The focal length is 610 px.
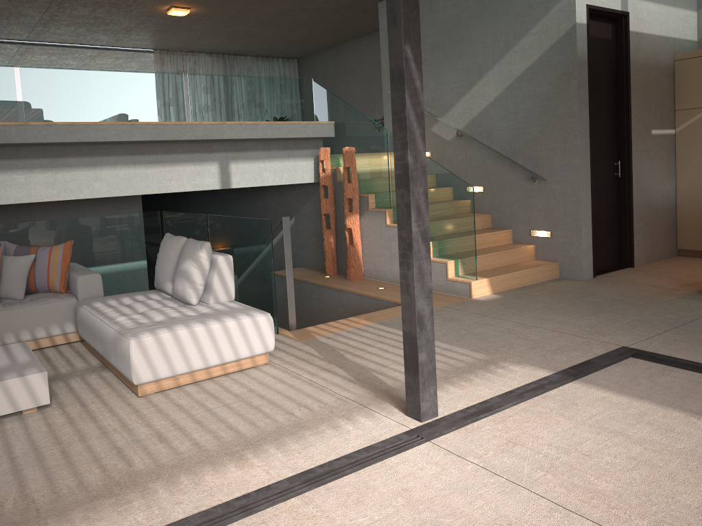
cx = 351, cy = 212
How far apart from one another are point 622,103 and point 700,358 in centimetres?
394

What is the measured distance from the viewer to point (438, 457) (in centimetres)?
288

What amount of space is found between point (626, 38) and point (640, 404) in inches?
197

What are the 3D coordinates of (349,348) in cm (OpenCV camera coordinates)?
(-1, 104, 461)

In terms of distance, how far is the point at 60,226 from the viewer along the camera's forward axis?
665cm

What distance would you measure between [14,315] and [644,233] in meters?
6.73

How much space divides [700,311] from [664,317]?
38 cm

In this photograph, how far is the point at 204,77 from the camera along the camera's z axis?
6939mm

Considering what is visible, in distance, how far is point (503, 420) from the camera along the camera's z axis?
3240 mm

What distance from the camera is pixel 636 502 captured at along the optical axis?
2.42 metres

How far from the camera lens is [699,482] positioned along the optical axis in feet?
8.33

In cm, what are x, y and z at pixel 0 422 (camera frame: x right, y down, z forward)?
(-205, 123, 354)

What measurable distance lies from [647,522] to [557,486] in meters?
0.37

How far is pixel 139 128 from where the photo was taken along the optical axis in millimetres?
6330

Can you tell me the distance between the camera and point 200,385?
3.98m

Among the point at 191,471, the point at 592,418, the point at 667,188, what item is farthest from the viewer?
the point at 667,188

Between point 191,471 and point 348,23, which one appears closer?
point 191,471

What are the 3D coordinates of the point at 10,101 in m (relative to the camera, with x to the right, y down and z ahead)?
(-3.27, -1.06, 5.82)

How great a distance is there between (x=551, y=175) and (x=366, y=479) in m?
4.93

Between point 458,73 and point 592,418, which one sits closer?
point 592,418

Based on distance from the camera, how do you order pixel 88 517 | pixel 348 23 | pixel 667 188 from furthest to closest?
1. pixel 348 23
2. pixel 667 188
3. pixel 88 517

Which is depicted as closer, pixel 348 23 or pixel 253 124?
pixel 253 124

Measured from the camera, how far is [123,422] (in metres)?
3.44
